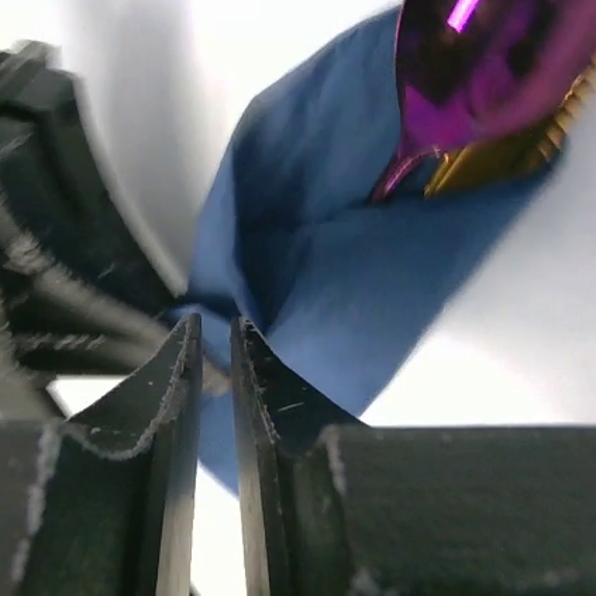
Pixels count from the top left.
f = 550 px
Prompt: Is it a move to the right to line the TCP up with the napkin near (383,272)?
Options: Yes | No
Response: Yes

Prompt: Is it a move to the right to line the TCP up with the tan wooden knife near (517,157)?
Options: No | Yes
Response: Yes

Prompt: Is it a move to the right to line the TCP up with the bowl near (496,19)?
Options: Yes | No
Response: Yes

Prompt: What's the distance from my viewpoint to the napkin near (383,272)?
Options: 14.2 cm | 21.8 cm
Response: 14.2 cm

